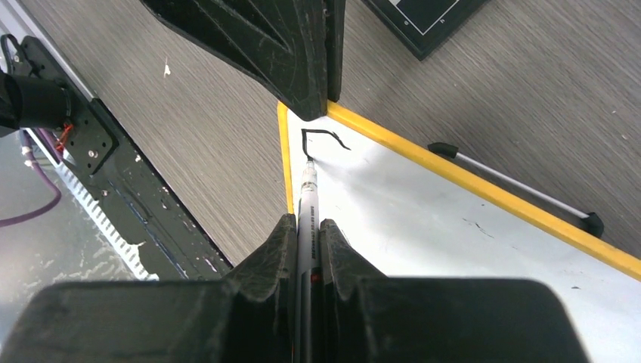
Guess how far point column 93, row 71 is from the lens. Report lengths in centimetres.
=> 42 centimetres
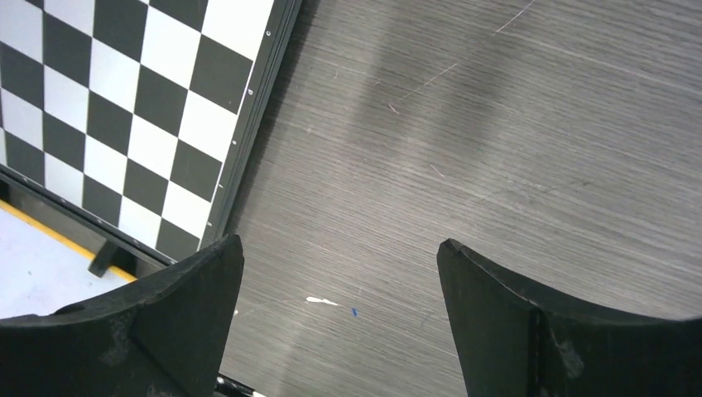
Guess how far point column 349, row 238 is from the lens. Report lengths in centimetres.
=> 26 centimetres
